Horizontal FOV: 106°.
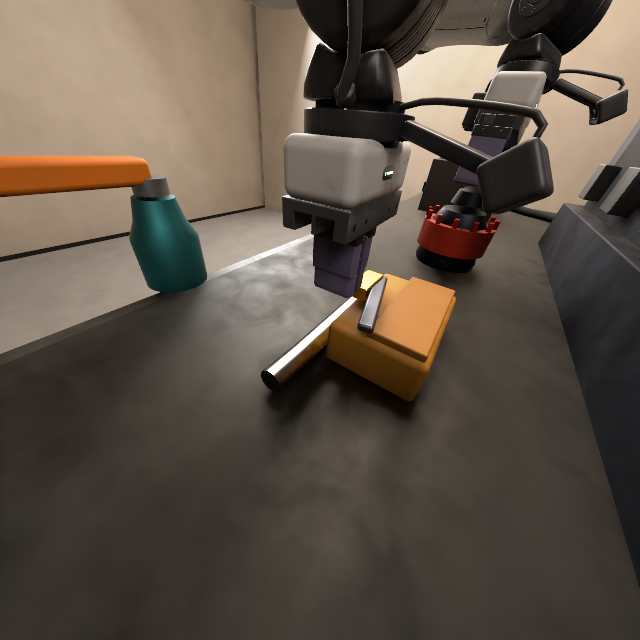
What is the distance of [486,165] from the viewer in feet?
0.373

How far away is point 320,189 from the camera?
14.2 centimetres

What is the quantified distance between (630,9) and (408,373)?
3.131 m

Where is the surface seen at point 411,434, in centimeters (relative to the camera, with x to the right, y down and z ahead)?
(7.1, 8.9, 18.6)

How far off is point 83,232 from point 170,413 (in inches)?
127.21

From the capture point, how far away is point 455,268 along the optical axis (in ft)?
1.409

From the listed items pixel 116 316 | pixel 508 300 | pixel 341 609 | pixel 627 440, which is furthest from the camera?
pixel 508 300

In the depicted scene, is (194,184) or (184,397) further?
(194,184)

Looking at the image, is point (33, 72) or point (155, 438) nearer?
point (155, 438)

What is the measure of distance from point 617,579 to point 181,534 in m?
0.238

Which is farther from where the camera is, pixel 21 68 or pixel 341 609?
pixel 21 68

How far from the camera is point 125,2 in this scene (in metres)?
2.007

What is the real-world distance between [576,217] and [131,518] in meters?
0.742

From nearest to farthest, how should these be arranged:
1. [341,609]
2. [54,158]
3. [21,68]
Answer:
[341,609] → [54,158] → [21,68]

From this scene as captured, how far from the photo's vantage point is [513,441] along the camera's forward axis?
0.619ft

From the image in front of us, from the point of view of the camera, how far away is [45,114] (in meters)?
1.898

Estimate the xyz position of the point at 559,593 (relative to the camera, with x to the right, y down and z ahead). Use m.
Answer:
(0.124, 0.142, 0.125)

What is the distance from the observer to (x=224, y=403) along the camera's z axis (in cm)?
19.3

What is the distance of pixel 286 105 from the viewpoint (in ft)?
9.925

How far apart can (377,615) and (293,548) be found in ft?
0.156

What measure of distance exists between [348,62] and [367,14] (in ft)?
0.056

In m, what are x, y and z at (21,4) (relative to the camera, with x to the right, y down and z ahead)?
(-2.040, -2.157, 1.640)

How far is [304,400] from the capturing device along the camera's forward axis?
202 mm
